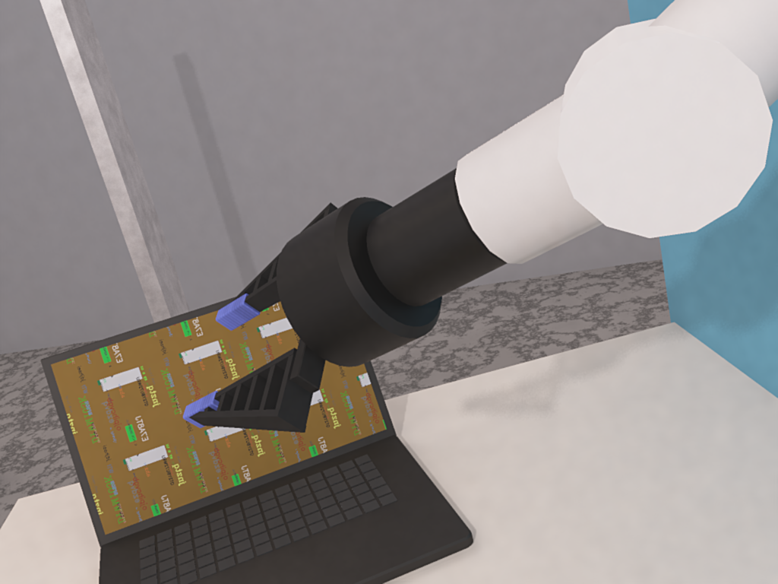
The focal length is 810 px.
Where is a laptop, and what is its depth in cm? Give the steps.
Position in the image: (240, 479)
Opposite edges: (85, 499), (389, 419)
Size in pixels = √((389 − 85)² + (499 − 419)²) = 314 px
True size ≈ 34.9 cm
Depth = focal length × true size ÷ size in pixels = 810 × 34.9 ÷ 314 = 90.0 cm
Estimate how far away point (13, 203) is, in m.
3.990
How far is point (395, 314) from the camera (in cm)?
34.2
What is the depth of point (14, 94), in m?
3.769
